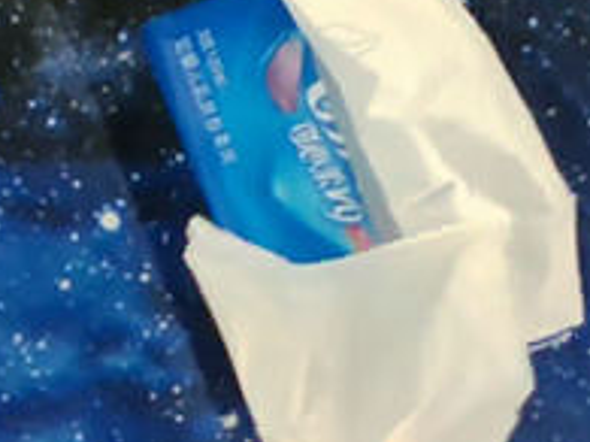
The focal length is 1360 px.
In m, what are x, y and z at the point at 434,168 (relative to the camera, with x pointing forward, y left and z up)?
(0.399, -0.041, 0.016)

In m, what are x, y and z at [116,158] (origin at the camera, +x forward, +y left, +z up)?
(0.460, 0.060, 0.021)

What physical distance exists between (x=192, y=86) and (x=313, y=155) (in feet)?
0.138

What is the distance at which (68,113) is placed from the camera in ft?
1.501

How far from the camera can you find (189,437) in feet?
1.543

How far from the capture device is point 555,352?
0.471 meters

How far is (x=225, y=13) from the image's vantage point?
40.7 centimetres

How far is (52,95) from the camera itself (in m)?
0.457

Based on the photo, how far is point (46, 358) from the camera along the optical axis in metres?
0.466

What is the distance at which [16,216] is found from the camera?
1.511ft

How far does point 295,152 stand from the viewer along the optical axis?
412 millimetres

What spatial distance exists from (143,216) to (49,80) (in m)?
0.055

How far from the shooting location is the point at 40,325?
46.5 cm

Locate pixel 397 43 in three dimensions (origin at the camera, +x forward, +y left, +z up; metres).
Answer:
(0.398, -0.030, 0.052)

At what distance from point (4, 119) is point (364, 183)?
0.129 metres
